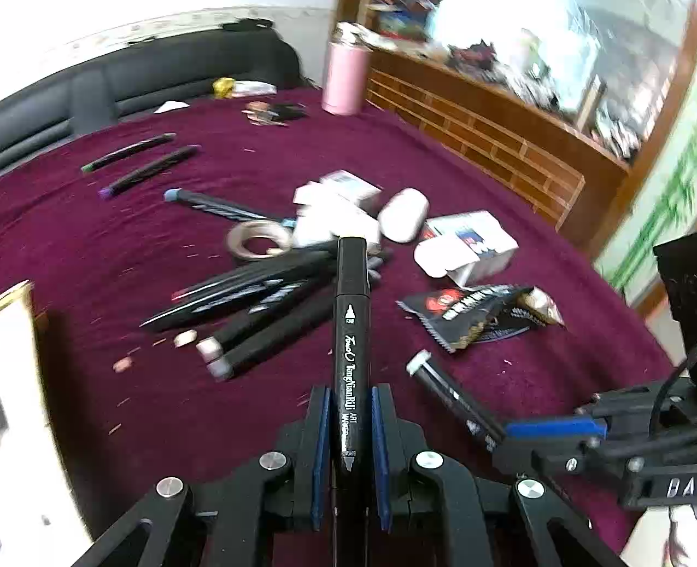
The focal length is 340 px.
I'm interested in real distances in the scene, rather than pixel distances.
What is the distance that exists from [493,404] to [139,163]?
19.94 inches

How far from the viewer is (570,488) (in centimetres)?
17.3

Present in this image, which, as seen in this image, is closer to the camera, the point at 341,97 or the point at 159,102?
the point at 341,97

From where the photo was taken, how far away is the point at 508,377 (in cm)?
23.8

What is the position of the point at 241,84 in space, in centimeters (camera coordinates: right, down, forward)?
(-41.8, -79.8, 111.6)

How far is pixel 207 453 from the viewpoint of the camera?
0.168 meters

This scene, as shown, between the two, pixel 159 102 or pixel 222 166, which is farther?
pixel 159 102

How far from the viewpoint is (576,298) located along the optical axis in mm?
325

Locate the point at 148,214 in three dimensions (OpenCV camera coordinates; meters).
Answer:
(-0.214, -0.078, 0.310)

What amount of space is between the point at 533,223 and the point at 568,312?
0.162 m

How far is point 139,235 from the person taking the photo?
0.939 ft

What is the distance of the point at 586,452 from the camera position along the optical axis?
106 mm

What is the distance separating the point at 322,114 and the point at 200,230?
1.254ft

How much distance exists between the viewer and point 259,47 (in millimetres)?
1222

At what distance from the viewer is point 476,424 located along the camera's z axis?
0.151 meters

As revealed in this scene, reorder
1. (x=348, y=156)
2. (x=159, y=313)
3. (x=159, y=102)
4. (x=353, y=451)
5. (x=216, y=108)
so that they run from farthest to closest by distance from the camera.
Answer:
(x=159, y=102)
(x=216, y=108)
(x=348, y=156)
(x=159, y=313)
(x=353, y=451)

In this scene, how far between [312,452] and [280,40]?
5.660 ft
